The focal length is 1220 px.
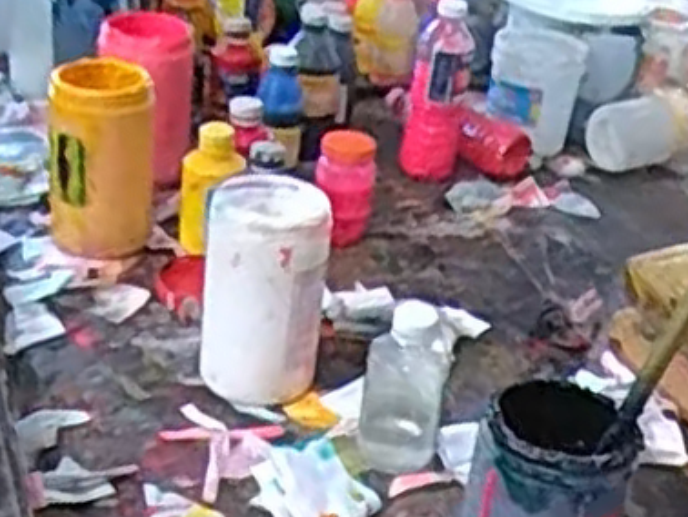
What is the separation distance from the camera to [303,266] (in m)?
0.931

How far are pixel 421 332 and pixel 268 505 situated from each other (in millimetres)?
171

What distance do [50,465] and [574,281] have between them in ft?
1.926

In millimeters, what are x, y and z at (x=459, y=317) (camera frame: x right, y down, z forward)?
(106, 55, 1108)

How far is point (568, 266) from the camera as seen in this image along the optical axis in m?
1.257

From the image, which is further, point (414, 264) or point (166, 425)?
point (414, 264)

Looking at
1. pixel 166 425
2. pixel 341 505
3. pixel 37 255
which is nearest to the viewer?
pixel 341 505

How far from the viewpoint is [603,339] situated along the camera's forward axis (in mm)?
1111

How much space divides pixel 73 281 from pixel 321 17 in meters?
0.452

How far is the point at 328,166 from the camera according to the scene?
1209 millimetres

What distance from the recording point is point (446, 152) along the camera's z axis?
1.427 meters

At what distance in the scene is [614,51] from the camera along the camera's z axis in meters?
1.512

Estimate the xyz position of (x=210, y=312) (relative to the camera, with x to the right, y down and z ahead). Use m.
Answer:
(-0.106, 0.043, 0.966)

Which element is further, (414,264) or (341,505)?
(414,264)

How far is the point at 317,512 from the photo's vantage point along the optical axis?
84.6cm

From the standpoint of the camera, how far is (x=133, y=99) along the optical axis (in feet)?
3.645

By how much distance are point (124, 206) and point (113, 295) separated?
89 millimetres

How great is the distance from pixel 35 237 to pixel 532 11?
0.661m

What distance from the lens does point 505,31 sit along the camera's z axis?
1.499m

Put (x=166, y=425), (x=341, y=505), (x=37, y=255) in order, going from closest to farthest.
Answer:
1. (x=341, y=505)
2. (x=166, y=425)
3. (x=37, y=255)

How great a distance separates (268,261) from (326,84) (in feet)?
1.571

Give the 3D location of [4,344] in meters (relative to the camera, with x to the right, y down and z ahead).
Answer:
(-0.293, 0.075, 1.056)
